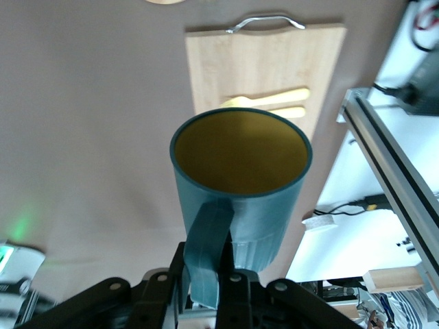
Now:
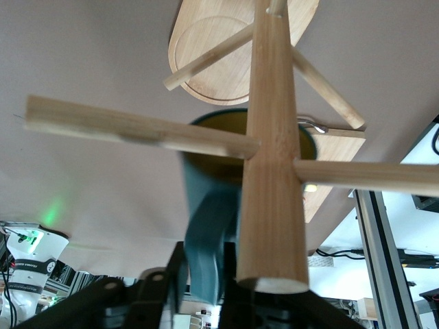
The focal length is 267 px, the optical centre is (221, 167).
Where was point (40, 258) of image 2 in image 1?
[11, 277]
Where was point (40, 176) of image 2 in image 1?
out of view
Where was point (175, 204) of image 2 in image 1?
[157, 173]
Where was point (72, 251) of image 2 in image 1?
[50, 273]
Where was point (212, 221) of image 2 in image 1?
moved
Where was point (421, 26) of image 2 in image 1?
out of view
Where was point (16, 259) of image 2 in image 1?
out of view
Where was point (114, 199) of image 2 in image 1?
[88, 179]
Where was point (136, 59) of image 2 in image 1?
out of view
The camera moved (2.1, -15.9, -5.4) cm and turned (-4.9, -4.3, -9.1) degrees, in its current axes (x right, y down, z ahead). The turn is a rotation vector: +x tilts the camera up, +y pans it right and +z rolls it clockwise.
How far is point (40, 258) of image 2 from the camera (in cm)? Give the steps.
Same point in image 1: (11, 277)
Lens distortion: small
Without the rotation = (11, 277) rotated by (4.9, 4.3, 9.1) degrees = (35, 216)
Parallax in y = 216 − 258 = -42 px
Pixels from centre = 216 − 167 = 49 px
Depth = (focal length × move down − pixels from centre × move ahead) ÷ parallax = (267 × (-15.9) − 49 × (-5.4)) ÷ (-42) = (-4245.3 − (-264.6)) ÷ (-42) = -3980.7 ÷ (-42) = 94.8 cm
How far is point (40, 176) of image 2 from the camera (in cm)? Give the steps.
Same point in image 1: out of view, so can't triangulate
Depth by eye ≈ 65.2 cm
